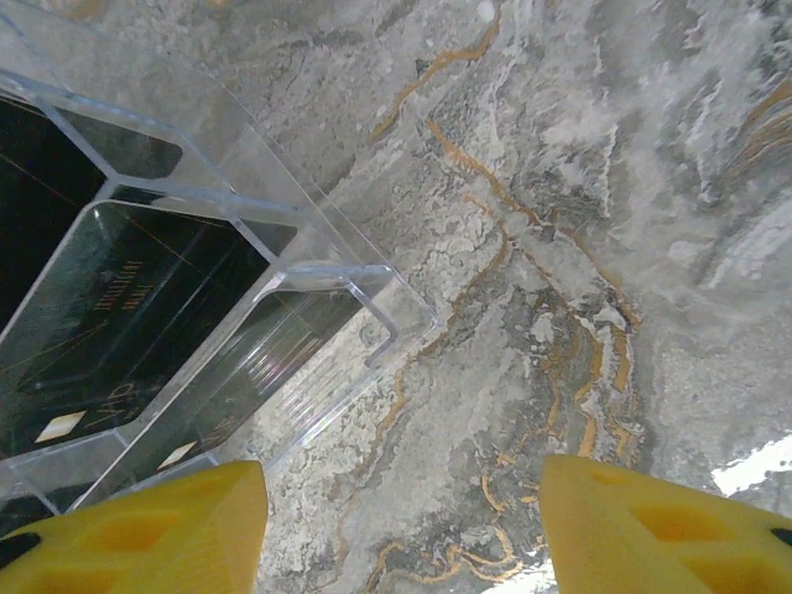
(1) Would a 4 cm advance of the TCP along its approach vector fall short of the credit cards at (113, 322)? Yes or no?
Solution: no
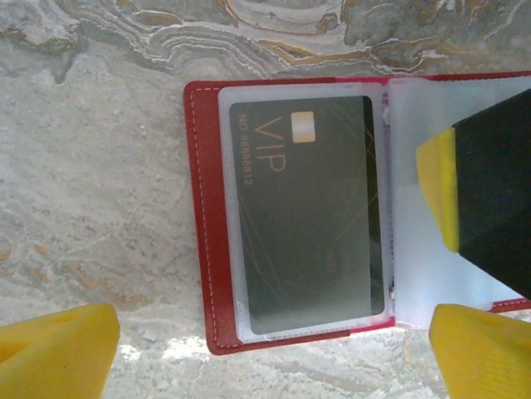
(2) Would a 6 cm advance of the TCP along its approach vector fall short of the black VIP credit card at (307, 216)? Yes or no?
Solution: no
